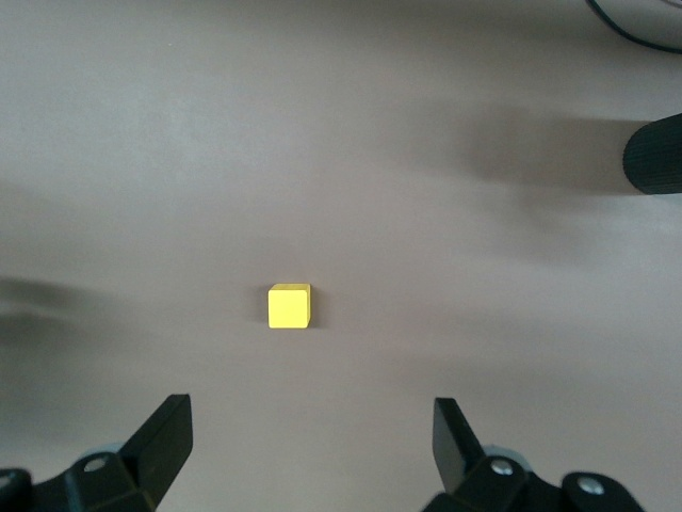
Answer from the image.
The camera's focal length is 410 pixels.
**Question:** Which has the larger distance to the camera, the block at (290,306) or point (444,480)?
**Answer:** block at (290,306)

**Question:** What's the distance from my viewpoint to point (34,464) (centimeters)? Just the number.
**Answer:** 61.4

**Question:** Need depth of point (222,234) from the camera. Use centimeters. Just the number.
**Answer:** 56.6

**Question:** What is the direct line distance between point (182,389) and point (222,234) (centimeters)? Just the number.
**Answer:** 23.5

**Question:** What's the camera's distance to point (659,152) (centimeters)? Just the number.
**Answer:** 46.5

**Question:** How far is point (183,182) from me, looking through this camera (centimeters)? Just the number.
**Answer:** 55.8

